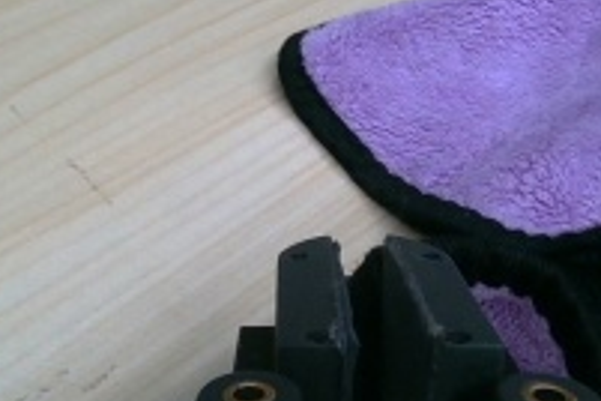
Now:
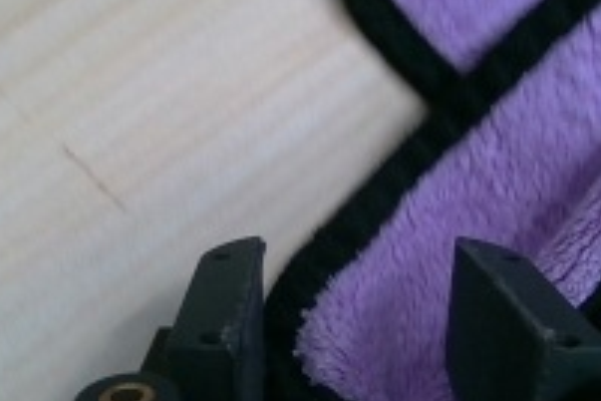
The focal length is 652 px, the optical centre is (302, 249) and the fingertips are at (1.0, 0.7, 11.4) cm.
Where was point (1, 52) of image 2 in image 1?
[27, 95]
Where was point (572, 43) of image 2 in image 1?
[452, 128]
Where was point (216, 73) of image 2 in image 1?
[184, 119]
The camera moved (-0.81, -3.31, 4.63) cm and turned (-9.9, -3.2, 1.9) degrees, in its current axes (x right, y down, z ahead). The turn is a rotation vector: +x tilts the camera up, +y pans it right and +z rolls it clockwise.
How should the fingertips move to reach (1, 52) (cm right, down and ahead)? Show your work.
Match in image 1: (27, 95)
Lens distortion: small
Without the rotation = (27, 95) rotated by (9.9, 3.2, -1.9) degrees = (48, -16)
Shift in y = -16 − 52 = -68 px
Pixels from centre = -16 − 249 = -265 px
Depth = (focal length × move down − pixels from centre × move ahead) ÷ shift = (652 × (-3.31) − (-265) × 4.63) ÷ (-68) = (-2158.12 − (-1226.95)) ÷ (-68) = -931.17 ÷ (-68) = 13.7 cm
Right of the camera = (x − centre x) × depth ÷ focal length = (1 − 302) × 13.7 ÷ 652 = -6.3 cm
Down from the camera = (y − centre y) × depth ÷ focal length = (52 − 249) × 13.7 ÷ 652 = -4.1 cm
From the fingertips = (right, down, depth) − fingertips = (-6.3, -4.1, 13.7) − (1.0, 0.7, 11.4) = (-7.3, -4.8, 2.3) cm
Between the fingers? no
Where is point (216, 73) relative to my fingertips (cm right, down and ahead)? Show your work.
Match in image 1: (184, 119)
Lens distortion: small
Without the rotation = (184, 119) rotated by (9.9, 3.2, -1.9) degrees = (210, 2)
Shift in y = 2 − 73 = -71 px
Pixels from centre = 2 − 249 = -247 px
Depth = (focal length × move down − pixels from centre × move ahead) ÷ shift = (652 × (-3.31) − (-247) × 4.63) ÷ (-71) = (-2158.12 − (-1143.61)) ÷ (-71) = -1014.51 ÷ (-71) = 14.3 cm
Right of the camera = (x − centre x) × depth ÷ focal length = (216 − 302) × 14.3 ÷ 652 = -1.9 cm
Down from the camera = (y − centre y) × depth ÷ focal length = (73 − 249) × 14.3 ÷ 652 = -3.9 cm
From the fingertips = (right, down, depth) − fingertips = (-1.9, -3.9, 14.3) − (1.0, 0.7, 11.4) = (-2.9, -4.6, 2.9) cm
Between the fingers? no
